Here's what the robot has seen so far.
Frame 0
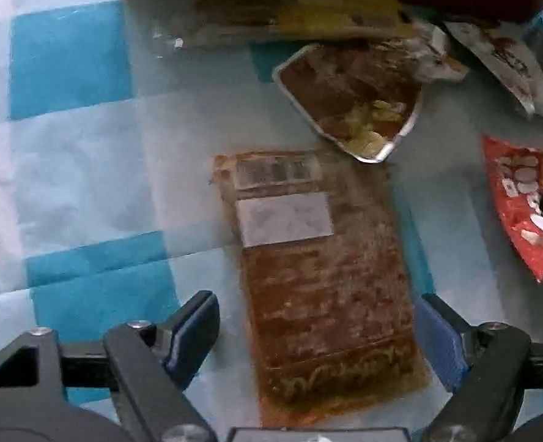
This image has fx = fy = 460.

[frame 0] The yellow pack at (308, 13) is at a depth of 195 mm.
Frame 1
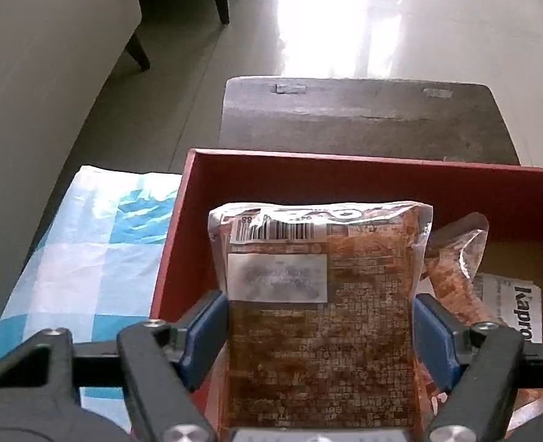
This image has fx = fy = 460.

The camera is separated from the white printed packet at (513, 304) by 253 mm.
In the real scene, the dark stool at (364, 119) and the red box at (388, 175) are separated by 141 mm, point to point.
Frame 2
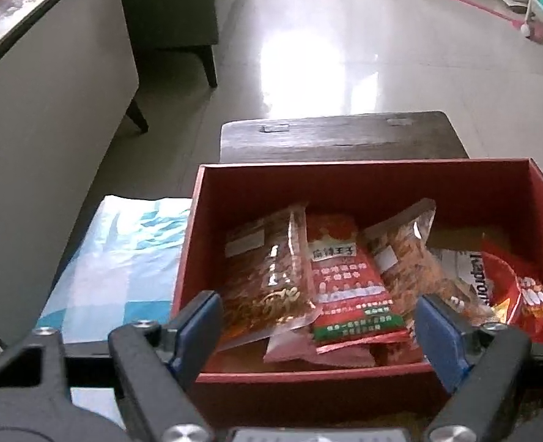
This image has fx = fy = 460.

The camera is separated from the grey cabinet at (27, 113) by 477 mm.
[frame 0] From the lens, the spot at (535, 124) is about 242 mm away.
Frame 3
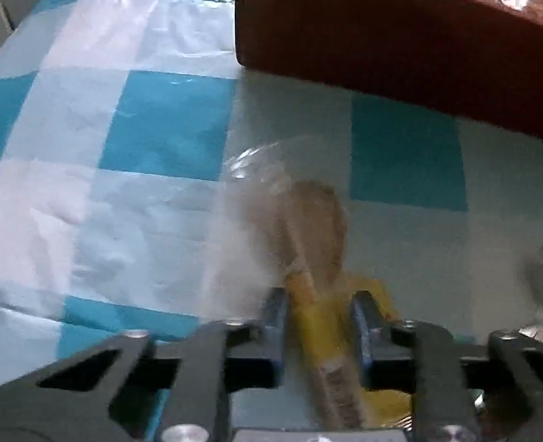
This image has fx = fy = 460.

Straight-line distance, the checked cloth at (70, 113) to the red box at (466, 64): 182 mm.
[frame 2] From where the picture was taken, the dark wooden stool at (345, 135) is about 494 mm away.
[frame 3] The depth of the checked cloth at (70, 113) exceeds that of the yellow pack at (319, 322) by 49 mm.
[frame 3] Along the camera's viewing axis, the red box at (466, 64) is 175 mm out.
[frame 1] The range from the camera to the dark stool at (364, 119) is 393 mm.
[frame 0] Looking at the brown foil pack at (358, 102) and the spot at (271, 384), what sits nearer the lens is the spot at (271, 384).
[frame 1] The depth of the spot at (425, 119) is 392 mm.
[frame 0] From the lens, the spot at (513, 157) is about 211 mm away.
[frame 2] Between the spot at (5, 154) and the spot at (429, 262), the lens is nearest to the spot at (429, 262).
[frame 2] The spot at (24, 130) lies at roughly 473 mm from the camera.
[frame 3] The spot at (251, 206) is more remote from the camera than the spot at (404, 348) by 85 mm.
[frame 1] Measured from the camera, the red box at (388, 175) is 267 mm away.
